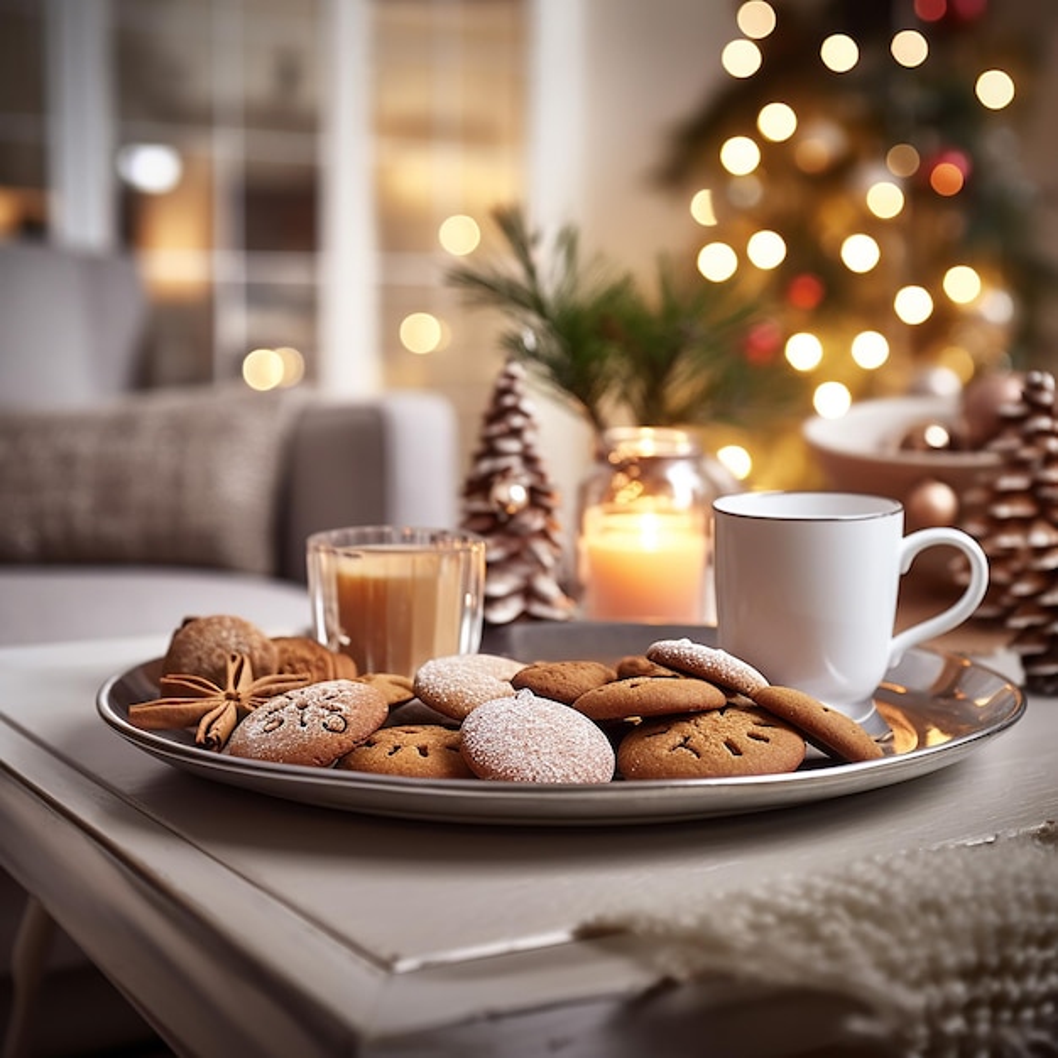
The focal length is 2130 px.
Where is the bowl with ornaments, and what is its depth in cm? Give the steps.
Position in the image: (915, 447)
Edges: (820, 469), (1018, 398)
Span in the image = sqrt((1018 - 820)**2 + (469 - 398)**2) = 210 px
Physical span ~ 12.0 cm
Depth = focal length * physical span / span in the image = 2130 * 12.0 / 210 = 121.7 cm
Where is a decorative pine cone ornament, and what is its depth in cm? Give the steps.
Position in the image: (514, 509)
Edges: (504, 367), (528, 617)
Span in the image = sqrt((528 - 504)**2 + (617 - 367)**2) = 251 px
Physical span ~ 13.5 cm
Depth = focal length * physical span / span in the image = 2130 * 13.5 / 251 = 114.6 cm
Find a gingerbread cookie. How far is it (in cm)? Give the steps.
Position in the image: (712, 746)
Edges: (617, 752), (803, 739)
Span in the image = sqrt((803 - 617)**2 + (752 - 739)**2) = 186 px
Physical span ~ 6.9 cm
Depth = focal length * physical span / span in the image = 2130 * 6.9 / 186 = 79.0 cm
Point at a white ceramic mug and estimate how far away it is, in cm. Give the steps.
Position in the image: (825, 587)
Edges: (717, 570), (970, 614)
Span in the image = sqrt((970 - 717)**2 + (614 - 570)**2) = 257 px
Physical span ~ 10.8 cm
Depth = focal length * physical span / span in the image = 2130 * 10.8 / 257 = 89.5 cm
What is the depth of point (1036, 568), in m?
1.043
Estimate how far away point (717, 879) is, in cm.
74.3
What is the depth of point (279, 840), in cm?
77.1
